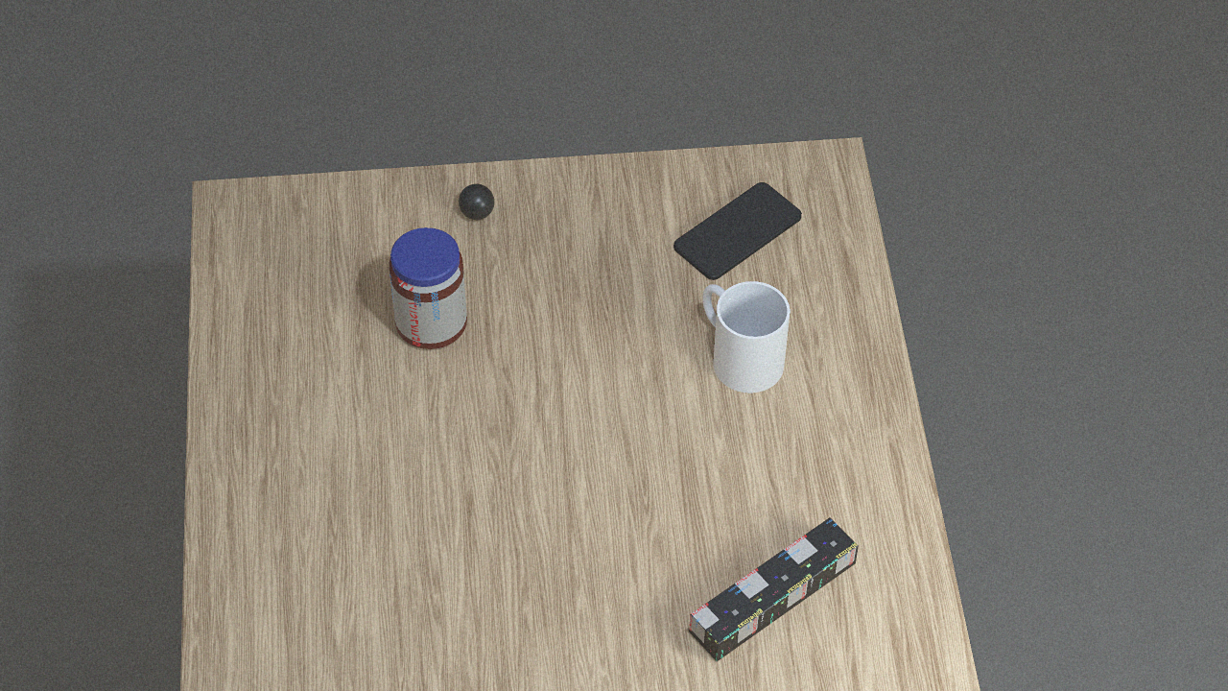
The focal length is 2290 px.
Has the phone seen at (737, 230) got more than 6 ft of space between it and the camera? Return a boolean. Answer: true
In this picture, how far from the camera is the ball seen at (476, 202)? Answer: Depth: 8.8 ft.
Along the viewing direction, how far away is the box seen at (772, 588)? Answer: That's 7.7 ft.
Which is further off, the jar seen at (428, 288) or pixel (926, 175)? Answer: That would be pixel (926, 175).
Work out how far pixel (11, 601) is from the camera's viewpoint. Answer: It's roughly 10.4 ft from the lens.
Which is nearer to us in this shot, pixel (724, 636) or pixel (943, 508)? Answer: Pixel (724, 636) is nearer.
From this vantage point, how far off is pixel (695, 631)? Answer: Pixel (695, 631) sits about 7.7 ft away.
Roughly how far is the jar seen at (428, 288) from the phone seen at (737, 230) in the actual scene? Answer: ~1.3 ft
